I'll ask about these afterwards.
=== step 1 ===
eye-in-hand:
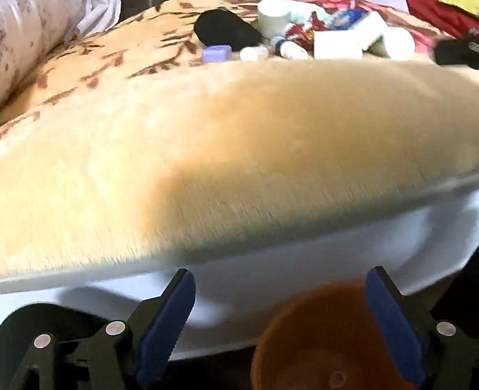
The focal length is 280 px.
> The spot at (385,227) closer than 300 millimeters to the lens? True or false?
true
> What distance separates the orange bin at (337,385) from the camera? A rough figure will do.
approx. 398 millimeters
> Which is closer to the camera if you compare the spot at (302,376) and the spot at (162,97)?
the spot at (162,97)
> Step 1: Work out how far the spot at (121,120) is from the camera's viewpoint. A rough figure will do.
approx. 179 millimeters
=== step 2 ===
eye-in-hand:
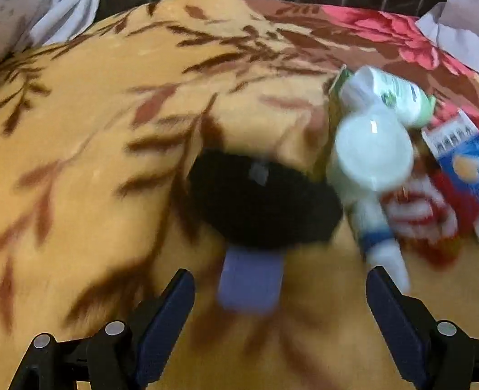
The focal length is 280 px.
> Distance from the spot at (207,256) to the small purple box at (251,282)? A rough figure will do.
approx. 32 millimeters
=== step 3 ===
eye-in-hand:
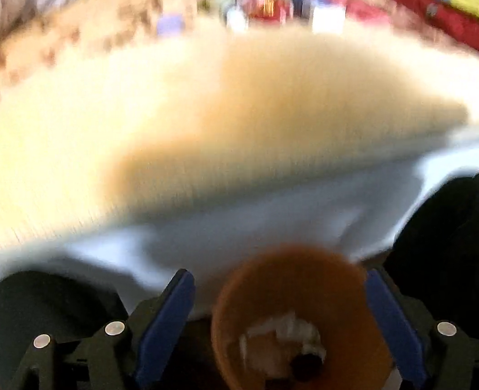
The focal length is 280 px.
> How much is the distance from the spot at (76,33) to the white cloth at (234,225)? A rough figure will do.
approx. 345 millimeters
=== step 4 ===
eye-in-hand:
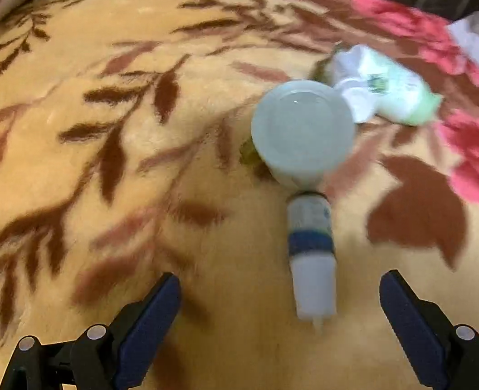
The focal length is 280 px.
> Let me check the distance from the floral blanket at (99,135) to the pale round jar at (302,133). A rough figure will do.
approx. 128 millimeters
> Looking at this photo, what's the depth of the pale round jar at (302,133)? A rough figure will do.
approx. 103 millimeters
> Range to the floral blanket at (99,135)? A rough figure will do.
approx. 159 millimeters
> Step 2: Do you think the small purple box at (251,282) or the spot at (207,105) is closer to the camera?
the small purple box at (251,282)
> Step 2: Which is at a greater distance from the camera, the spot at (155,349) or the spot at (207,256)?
the spot at (207,256)
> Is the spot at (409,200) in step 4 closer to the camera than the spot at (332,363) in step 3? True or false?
true
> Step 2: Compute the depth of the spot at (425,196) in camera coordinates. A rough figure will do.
approx. 145 millimeters
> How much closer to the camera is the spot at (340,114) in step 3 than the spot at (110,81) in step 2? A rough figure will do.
76 millimeters
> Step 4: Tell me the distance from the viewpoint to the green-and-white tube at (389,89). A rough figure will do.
approx. 175 millimeters
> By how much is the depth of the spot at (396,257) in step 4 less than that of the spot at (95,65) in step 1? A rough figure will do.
186 millimeters
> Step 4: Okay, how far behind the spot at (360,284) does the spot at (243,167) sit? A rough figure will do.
approx. 29 millimeters
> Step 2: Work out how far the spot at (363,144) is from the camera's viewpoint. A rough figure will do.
approx. 128 millimeters
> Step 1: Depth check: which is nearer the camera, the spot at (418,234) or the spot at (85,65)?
the spot at (418,234)
